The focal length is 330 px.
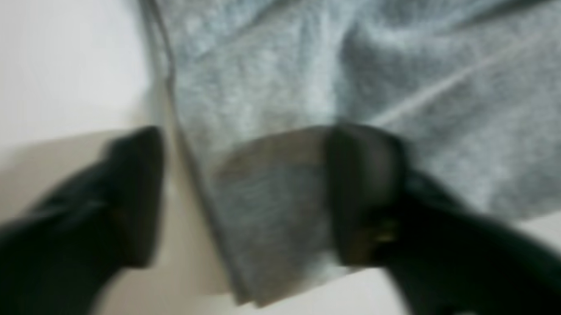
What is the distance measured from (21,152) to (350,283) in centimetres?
14.0

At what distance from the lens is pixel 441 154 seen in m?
0.112

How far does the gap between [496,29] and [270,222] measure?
0.309ft

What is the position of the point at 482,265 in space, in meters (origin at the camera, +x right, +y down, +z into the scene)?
(0.037, 0.020, 0.063)

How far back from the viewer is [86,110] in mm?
121

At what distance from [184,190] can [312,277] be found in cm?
5.4

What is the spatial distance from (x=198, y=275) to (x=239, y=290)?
0.017 metres

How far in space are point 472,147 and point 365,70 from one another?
1.70 inches

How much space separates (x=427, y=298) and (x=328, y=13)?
0.270ft

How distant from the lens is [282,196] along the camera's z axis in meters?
0.111

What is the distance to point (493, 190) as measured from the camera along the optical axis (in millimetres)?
114

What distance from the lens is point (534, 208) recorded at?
116 millimetres

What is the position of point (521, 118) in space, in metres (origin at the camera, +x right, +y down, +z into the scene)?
(0.077, -0.013, 0.113)

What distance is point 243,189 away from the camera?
0.110 metres

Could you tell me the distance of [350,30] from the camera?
0.106 m

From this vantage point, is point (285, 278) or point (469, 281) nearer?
point (469, 281)

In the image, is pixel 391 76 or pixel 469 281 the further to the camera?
pixel 391 76

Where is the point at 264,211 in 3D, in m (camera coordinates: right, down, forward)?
(-0.006, 0.018, 0.111)

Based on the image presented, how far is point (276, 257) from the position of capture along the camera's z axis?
0.113 meters

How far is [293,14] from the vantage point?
4.04 inches

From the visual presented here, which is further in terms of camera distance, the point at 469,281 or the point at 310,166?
the point at 310,166
